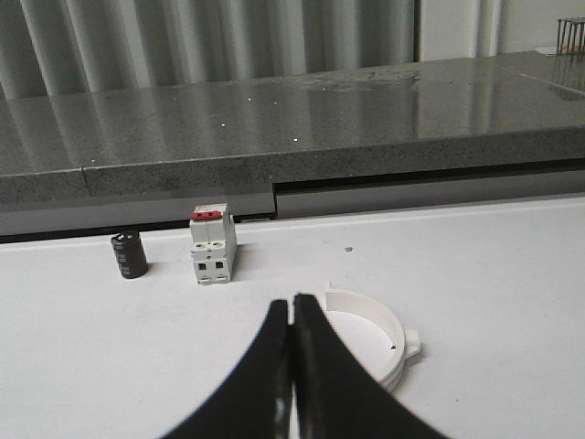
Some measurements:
For the point at <203, 266> versus the point at <507, 17>, the deeper object is the point at <507, 17>.
The point at <372, 17> is at a depth of 1.03 m.
From the lens, the point at <113, 21> is about 1.05 m away.
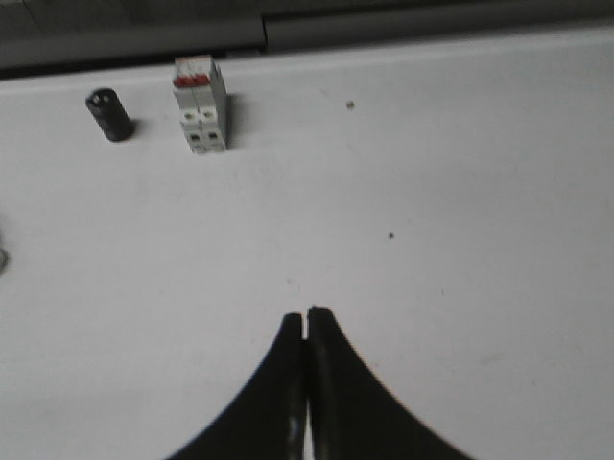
For the point at <399, 142> versus the point at <507, 373>, the deeper object is the point at <399, 142>.
The point at <295, 425> is at a depth of 0.07 m.
From the lens, the point at <543, 264> is about 0.39 m away.
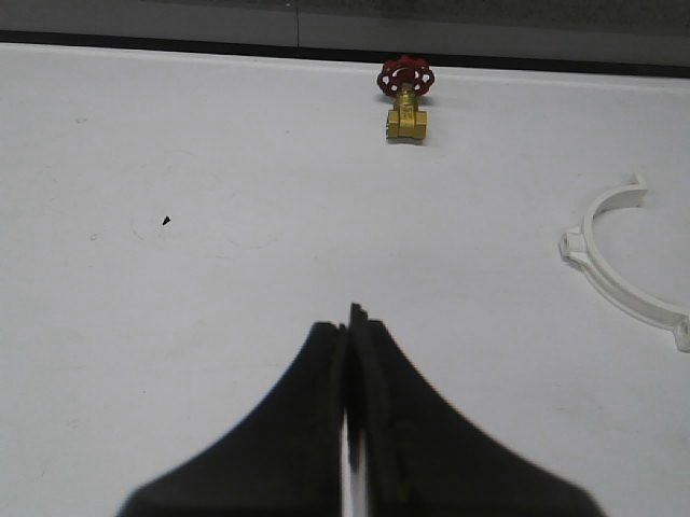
For the point at <292, 88> versus the point at <551, 262>, the deeper object is the point at <292, 88>.
The point at <519, 235> is at a depth of 0.41 m.
From the lens, the point at <183, 367> is about 0.33 m away.
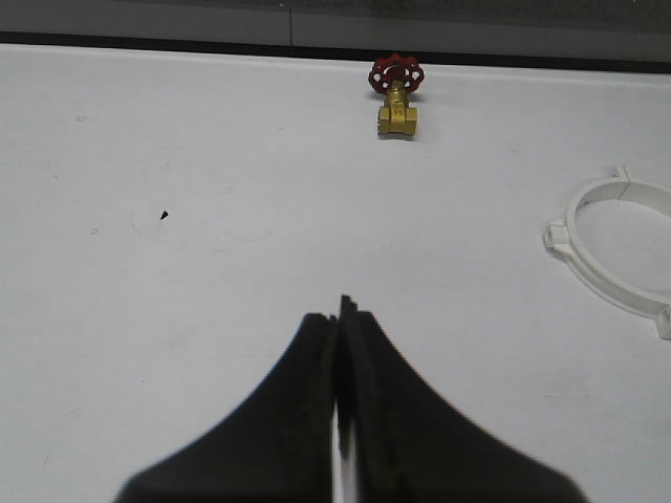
For the point at <294, 225> versus the point at <649, 435>, the deeper object is the point at <294, 225>.
The point at <146, 409> is at a depth of 0.31 m.
From the lens, the point at <16, 402> is about 0.31 m away.
